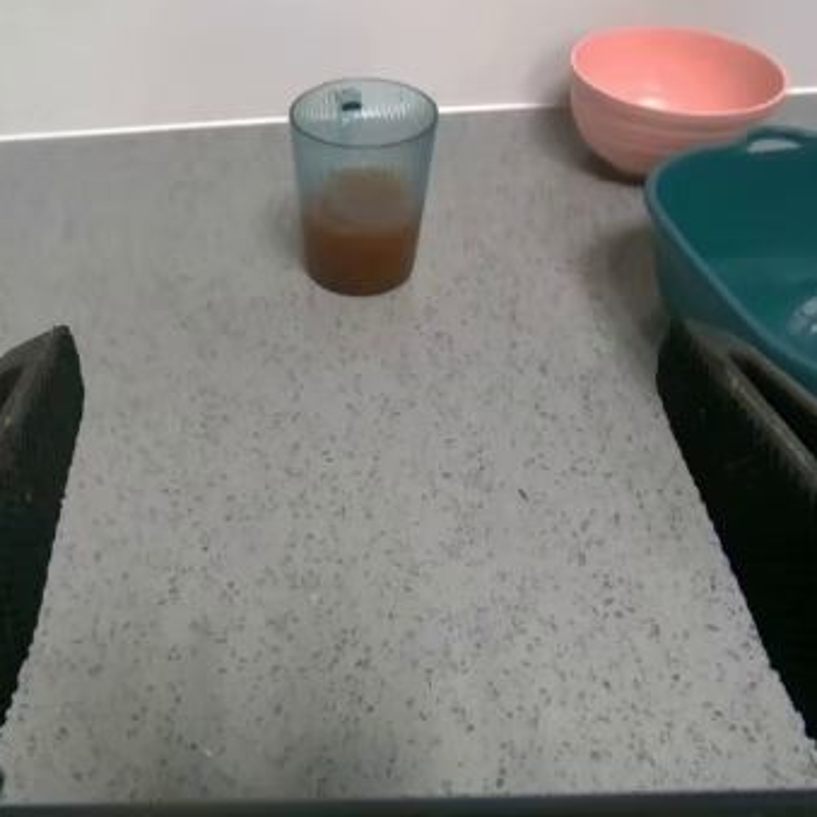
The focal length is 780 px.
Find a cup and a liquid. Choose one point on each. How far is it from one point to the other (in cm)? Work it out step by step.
Cup: at (362, 119), depth ≈ 48.1 cm
Liquid: at (362, 213), depth ≈ 44.2 cm
Difference in the image plane ≈ 6.7 cm
Depth difference = 48.1 - 44.2 = 3.9 cm
Distance = √(difference in the image plane² + depth difference²) = √(6.7² + 3.9²) = 7.8 cm
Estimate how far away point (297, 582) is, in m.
0.350
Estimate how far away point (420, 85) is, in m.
0.653
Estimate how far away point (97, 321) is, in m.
0.483
